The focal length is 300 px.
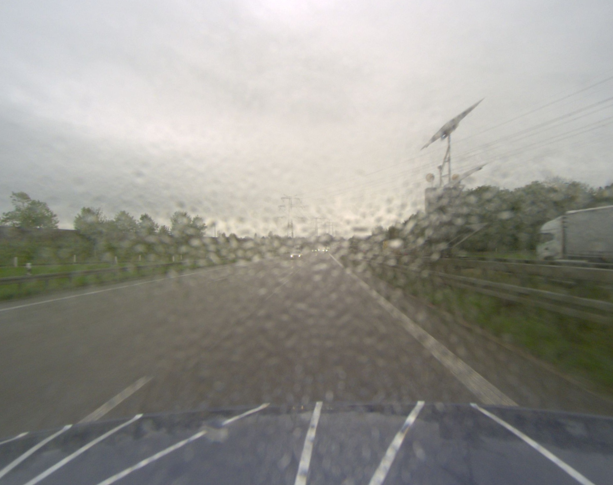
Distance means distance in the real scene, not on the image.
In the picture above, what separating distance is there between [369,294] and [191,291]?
7689 mm

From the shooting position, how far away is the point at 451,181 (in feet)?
36.3

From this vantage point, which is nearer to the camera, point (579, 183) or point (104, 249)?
point (104, 249)

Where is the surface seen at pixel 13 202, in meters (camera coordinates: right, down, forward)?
(-42.62, -5.79, 46.24)

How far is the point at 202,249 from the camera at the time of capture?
73.3 m

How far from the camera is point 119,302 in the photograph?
11070 mm

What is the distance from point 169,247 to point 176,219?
816 inches

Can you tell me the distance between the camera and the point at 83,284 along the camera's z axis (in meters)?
16.6

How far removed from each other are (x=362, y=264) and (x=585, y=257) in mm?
14288

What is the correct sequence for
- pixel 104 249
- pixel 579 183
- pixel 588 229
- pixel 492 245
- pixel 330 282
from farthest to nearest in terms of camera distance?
1. pixel 492 245
2. pixel 579 183
3. pixel 104 249
4. pixel 588 229
5. pixel 330 282

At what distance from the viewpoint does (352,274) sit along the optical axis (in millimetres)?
18915

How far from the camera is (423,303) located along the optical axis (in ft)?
27.7

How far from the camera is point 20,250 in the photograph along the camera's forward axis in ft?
118

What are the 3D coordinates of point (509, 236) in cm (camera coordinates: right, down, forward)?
(4338, -120, 6209)

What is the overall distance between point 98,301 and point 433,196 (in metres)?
13.2

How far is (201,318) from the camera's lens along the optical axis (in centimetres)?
773

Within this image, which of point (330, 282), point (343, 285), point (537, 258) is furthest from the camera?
point (537, 258)

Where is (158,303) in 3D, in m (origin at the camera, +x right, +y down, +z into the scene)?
(-5.04, 2.10, 10.50)

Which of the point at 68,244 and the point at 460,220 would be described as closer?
the point at 460,220

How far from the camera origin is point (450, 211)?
11312 mm

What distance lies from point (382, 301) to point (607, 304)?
16.5 ft

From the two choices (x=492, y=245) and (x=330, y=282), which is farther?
(x=492, y=245)

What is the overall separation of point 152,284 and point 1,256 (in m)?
29.1
